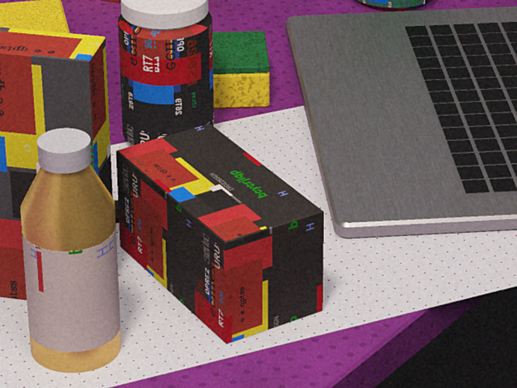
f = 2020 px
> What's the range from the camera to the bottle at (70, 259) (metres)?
1.15
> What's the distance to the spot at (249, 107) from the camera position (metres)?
1.48
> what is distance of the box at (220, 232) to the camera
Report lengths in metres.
1.19
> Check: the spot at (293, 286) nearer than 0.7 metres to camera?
no
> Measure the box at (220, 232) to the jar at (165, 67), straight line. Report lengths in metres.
0.23
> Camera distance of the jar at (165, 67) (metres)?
1.38
